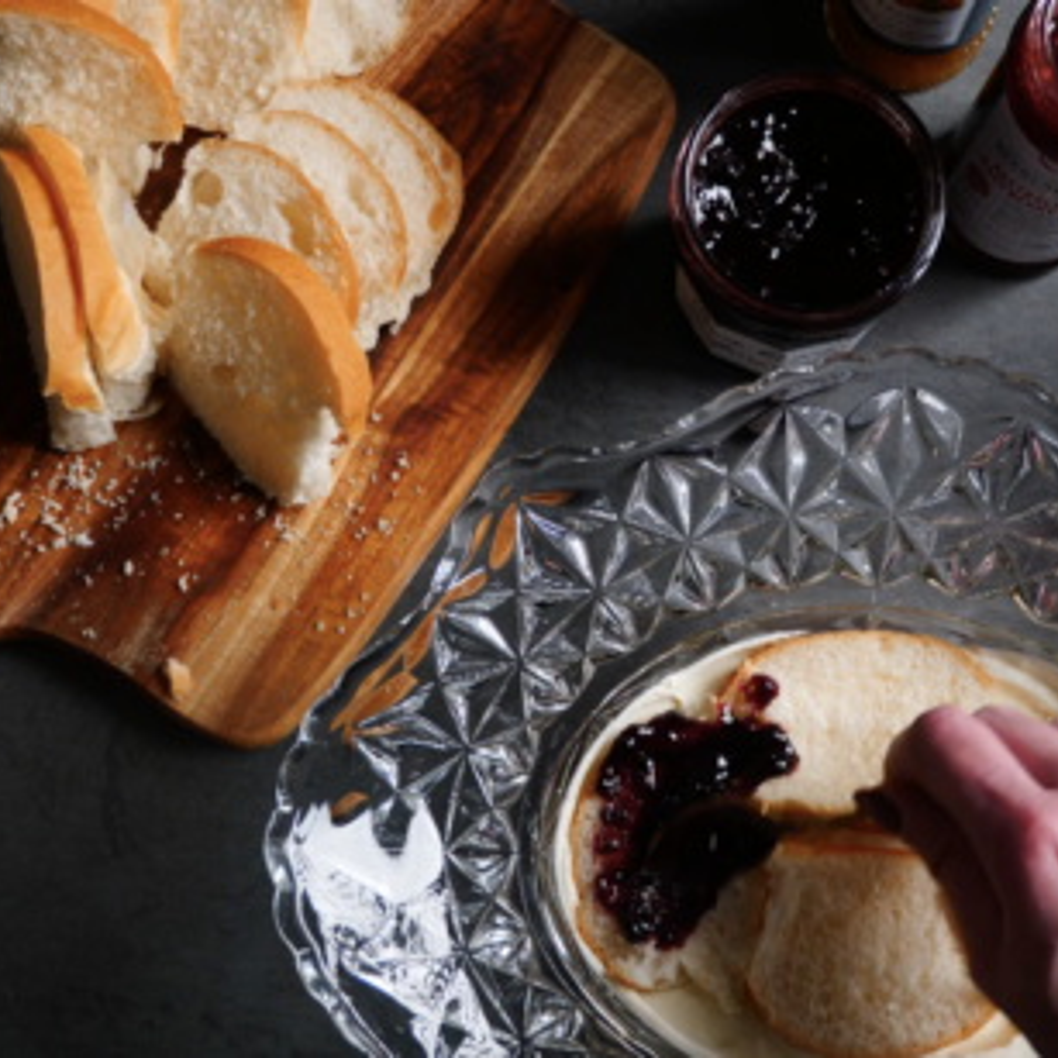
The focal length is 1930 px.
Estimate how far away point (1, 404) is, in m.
0.617
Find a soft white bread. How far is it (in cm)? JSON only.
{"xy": [856, 708], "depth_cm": 56.5}
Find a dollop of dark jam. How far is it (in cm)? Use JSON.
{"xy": [684, 815], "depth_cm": 55.0}
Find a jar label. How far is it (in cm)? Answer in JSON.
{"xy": [1028, 194], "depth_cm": 58.7}
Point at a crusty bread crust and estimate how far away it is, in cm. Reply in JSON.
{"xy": [49, 284], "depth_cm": 57.4}
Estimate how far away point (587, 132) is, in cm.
63.3
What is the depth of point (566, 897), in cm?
56.3
